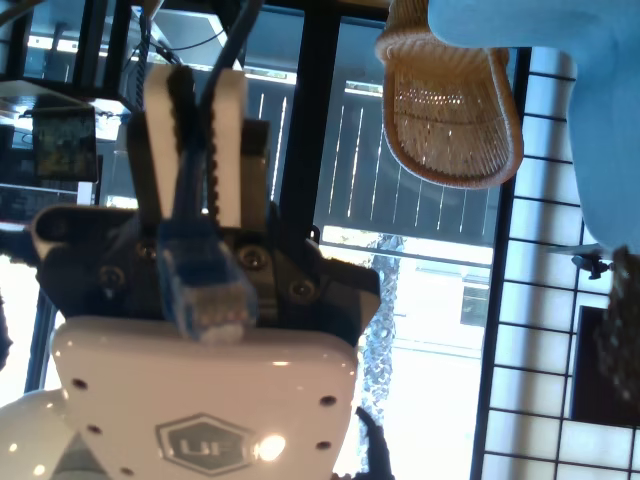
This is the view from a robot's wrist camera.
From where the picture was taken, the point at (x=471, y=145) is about 89.7 in away.
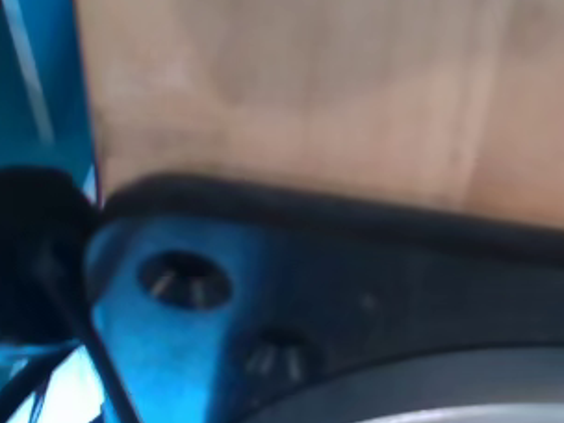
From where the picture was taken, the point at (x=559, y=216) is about 4.7 in away.
